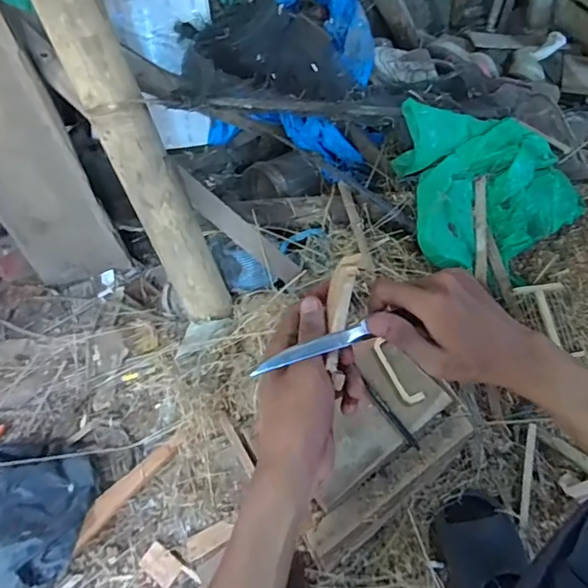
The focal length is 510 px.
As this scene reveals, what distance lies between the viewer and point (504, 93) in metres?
1.148

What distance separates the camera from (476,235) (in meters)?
0.921

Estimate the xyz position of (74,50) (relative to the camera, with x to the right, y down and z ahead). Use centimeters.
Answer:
(-28.9, -32.6, 68.1)

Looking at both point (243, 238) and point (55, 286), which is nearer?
point (243, 238)

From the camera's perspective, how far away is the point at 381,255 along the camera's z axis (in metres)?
0.964

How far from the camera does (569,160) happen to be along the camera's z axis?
3.365 ft

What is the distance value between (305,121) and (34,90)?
483 mm

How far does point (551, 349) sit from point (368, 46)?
992 millimetres

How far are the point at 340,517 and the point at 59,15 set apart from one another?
72.1 centimetres

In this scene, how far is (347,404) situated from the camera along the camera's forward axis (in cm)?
37.1

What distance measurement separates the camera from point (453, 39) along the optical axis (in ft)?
4.695

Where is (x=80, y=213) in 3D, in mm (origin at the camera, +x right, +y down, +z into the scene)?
(-397, -159, 1003)

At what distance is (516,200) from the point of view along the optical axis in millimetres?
904

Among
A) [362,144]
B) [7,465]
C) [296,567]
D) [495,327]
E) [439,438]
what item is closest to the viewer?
[495,327]

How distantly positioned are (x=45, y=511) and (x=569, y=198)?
101.2 cm

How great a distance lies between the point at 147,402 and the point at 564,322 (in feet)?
2.443

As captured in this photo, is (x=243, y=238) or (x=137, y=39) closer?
(x=243, y=238)

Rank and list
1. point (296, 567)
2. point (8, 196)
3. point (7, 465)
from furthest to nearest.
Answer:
point (8, 196) > point (7, 465) > point (296, 567)

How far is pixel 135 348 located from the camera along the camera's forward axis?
3.308ft

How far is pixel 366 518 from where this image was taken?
65.4 cm

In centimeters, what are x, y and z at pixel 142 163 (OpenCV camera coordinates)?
(-22.7, -20.2, 79.0)

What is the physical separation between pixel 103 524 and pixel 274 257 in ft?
1.583

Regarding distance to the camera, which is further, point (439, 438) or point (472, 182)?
point (472, 182)
